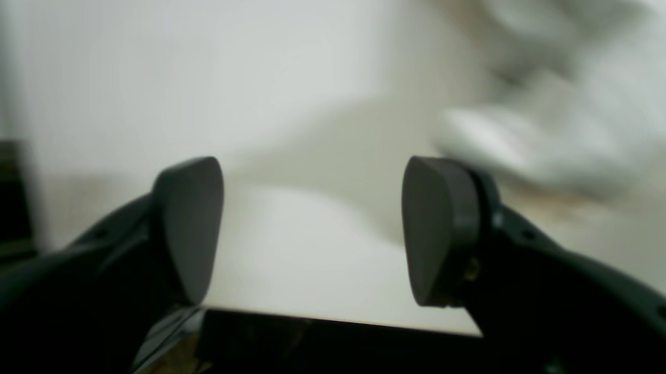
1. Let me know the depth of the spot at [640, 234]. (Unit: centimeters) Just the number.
19.7
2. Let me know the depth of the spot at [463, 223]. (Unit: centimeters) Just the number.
7.6
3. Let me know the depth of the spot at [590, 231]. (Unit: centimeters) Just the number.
20.2
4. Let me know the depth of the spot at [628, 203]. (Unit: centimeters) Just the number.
19.6
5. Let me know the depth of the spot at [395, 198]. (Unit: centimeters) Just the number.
22.4
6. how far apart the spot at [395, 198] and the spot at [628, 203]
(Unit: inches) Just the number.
5.0
